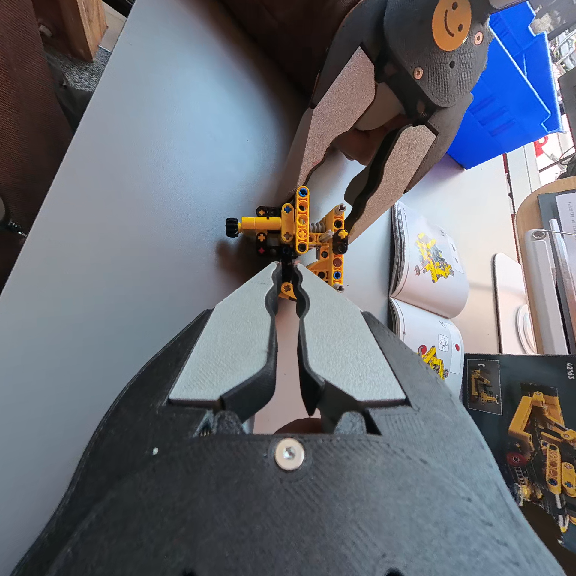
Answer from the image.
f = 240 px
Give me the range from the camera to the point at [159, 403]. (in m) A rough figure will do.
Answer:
It's roughly 0.06 meters from the lens.
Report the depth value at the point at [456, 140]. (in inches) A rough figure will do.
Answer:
13 inches or so.
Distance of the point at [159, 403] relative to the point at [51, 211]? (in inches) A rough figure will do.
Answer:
6 inches or so.
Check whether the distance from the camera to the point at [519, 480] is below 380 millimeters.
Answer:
Yes.
